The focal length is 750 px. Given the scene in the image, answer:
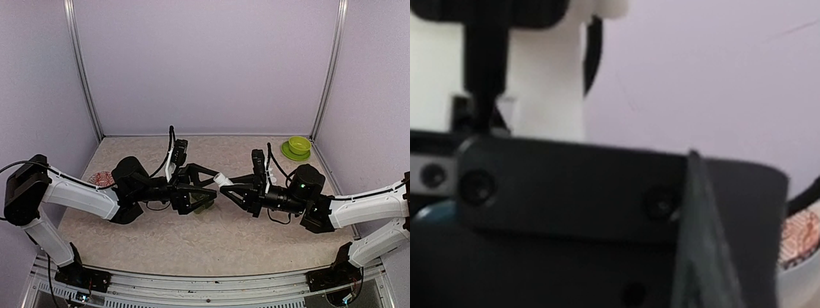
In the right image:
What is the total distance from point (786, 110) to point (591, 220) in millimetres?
665

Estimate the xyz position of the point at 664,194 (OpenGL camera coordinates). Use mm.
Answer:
(11, -9, -164)

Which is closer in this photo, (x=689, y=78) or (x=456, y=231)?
(x=456, y=231)

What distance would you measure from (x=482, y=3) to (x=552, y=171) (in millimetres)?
39

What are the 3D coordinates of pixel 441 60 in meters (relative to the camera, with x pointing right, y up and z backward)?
(-0.043, 0.023, -0.183)

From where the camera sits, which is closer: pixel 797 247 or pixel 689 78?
pixel 797 247

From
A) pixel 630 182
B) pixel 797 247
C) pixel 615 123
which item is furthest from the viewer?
pixel 615 123

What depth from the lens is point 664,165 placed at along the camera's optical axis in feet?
0.535

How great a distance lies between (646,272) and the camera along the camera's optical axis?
171mm

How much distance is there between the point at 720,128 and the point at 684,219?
63.0 centimetres

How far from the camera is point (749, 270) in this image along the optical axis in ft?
0.399

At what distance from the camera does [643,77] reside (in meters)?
0.747

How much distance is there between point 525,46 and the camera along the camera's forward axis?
183 millimetres

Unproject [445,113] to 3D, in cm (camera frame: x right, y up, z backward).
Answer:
(-4.2, 1.0, -18.3)

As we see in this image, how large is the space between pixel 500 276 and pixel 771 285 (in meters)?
0.071

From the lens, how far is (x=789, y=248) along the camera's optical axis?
598 mm

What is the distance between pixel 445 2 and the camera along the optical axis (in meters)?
0.156

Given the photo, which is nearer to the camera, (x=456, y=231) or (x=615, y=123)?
(x=456, y=231)

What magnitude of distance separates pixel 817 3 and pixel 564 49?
2.119ft

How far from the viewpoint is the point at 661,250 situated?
170mm

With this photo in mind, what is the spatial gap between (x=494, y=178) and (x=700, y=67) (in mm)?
617

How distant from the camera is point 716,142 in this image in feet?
2.573

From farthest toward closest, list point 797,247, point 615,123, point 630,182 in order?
point 615,123 > point 797,247 > point 630,182
